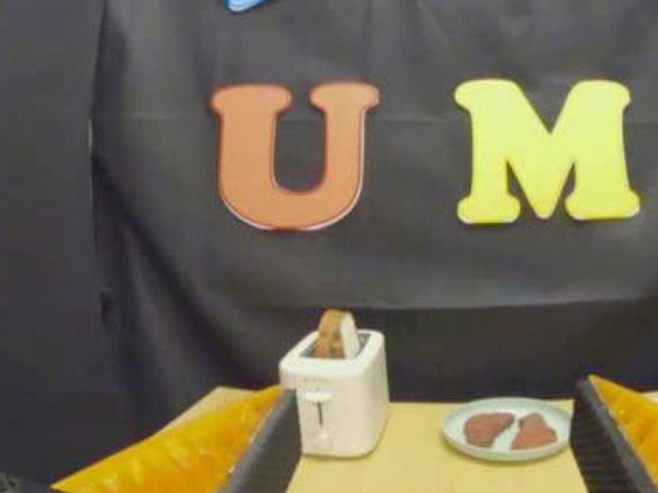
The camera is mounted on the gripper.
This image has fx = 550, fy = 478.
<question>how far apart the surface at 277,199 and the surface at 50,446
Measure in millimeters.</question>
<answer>718 mm</answer>
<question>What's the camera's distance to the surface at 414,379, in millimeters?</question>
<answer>988 mm</answer>
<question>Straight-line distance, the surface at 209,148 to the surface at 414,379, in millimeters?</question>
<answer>631 mm</answer>
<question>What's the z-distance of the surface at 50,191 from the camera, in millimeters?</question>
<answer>918 mm</answer>
